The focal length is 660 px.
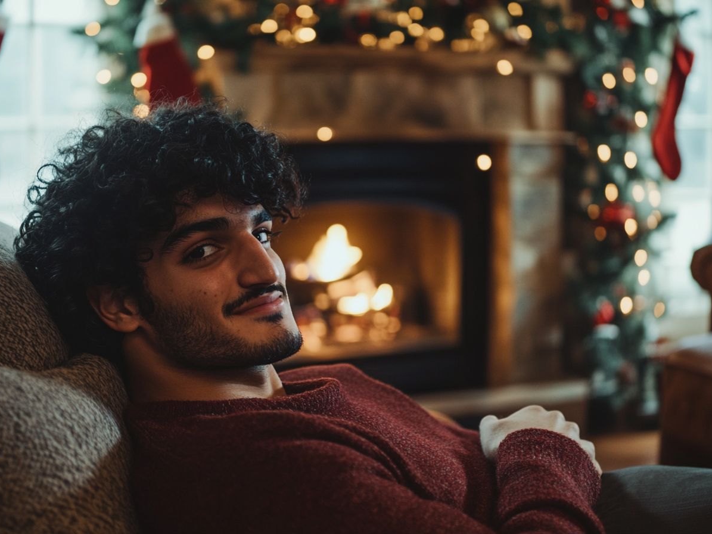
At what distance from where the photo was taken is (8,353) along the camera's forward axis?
0.83 m

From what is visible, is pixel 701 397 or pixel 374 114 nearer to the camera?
pixel 701 397

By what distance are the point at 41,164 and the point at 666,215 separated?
2.83m

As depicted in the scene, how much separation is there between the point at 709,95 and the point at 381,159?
2.18m

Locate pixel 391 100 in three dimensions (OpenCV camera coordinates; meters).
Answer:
(0.15, -0.70, 2.78)

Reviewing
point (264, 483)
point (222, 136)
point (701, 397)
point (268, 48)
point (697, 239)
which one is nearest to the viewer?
point (264, 483)

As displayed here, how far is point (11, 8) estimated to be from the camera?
2.71 m

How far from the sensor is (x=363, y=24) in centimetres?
263

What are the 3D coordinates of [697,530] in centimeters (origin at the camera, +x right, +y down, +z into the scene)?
(51, 40, 101)

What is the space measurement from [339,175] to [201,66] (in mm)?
690

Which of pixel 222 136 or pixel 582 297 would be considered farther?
pixel 582 297

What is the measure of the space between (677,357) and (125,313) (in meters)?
1.82

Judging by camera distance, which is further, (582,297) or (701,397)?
(582,297)

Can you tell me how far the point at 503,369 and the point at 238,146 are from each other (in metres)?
2.22

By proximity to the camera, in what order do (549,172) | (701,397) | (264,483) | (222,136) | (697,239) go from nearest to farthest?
(264,483) → (222,136) → (701,397) → (549,172) → (697,239)

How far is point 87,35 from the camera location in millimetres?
2661

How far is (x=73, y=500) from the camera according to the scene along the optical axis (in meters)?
0.71

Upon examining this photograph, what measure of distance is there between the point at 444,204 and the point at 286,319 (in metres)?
1.97

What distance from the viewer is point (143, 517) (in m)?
0.84

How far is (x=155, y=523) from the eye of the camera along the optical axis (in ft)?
2.73

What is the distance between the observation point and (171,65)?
222 centimetres

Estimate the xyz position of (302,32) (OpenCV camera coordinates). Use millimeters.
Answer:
(-214, -934, 2622)

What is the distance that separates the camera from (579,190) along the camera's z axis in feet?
10.2
